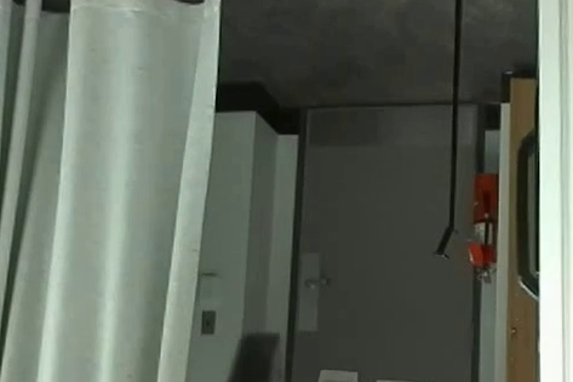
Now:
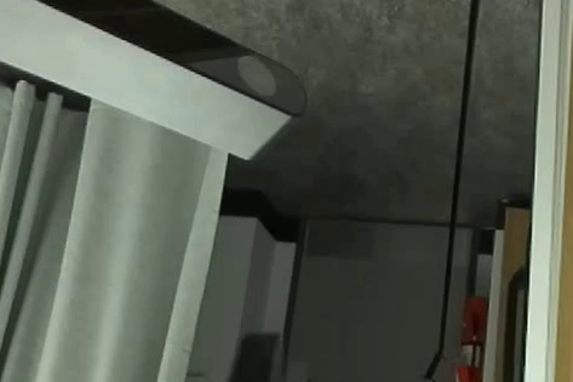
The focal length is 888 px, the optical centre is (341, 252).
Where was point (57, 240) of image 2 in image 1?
[53, 150]
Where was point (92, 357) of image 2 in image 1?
[101, 264]
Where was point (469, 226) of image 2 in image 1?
[473, 102]
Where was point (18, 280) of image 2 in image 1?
[18, 194]
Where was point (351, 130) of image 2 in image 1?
[345, 9]
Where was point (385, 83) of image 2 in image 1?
out of view
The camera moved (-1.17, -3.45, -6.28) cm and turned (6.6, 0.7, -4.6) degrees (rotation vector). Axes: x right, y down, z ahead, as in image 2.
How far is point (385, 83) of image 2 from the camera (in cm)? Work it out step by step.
In image 1: out of view, so can't triangulate
Depth ≈ 290.5 cm
